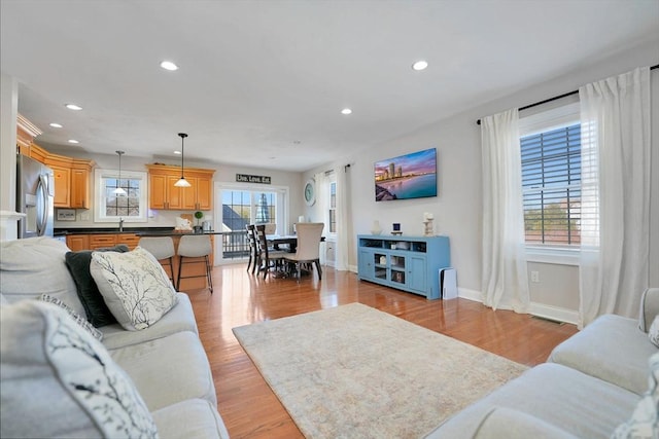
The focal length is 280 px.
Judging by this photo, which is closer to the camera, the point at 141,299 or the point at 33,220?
the point at 141,299

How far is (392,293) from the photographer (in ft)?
13.4

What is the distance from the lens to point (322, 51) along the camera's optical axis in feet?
7.90

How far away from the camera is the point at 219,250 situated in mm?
6836

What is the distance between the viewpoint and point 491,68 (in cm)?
270

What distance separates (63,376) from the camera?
0.40m

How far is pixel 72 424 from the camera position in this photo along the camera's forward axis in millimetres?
402

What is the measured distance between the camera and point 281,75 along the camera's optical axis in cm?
278

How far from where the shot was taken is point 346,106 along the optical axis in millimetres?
3555

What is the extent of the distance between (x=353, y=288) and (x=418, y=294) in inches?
38.9

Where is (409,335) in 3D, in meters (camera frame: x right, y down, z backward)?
(0.72, 1.04, -2.53)

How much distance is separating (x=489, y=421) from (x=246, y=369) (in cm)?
180

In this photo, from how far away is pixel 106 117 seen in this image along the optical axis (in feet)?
12.5

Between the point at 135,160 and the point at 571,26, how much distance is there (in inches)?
282

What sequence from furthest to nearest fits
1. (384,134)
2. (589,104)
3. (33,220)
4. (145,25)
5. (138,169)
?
(138,169) > (384,134) > (33,220) > (589,104) > (145,25)

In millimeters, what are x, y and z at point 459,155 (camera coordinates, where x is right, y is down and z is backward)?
(1761, -863, -3818)

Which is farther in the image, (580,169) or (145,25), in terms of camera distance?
(580,169)

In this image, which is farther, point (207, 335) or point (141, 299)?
point (207, 335)

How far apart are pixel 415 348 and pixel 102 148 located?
634 cm

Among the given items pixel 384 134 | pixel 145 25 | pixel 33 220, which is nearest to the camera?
pixel 145 25

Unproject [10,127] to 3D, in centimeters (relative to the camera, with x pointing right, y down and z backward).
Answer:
(-308, -89, -273)

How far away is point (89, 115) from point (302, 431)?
179 inches

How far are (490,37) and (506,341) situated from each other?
2512 millimetres
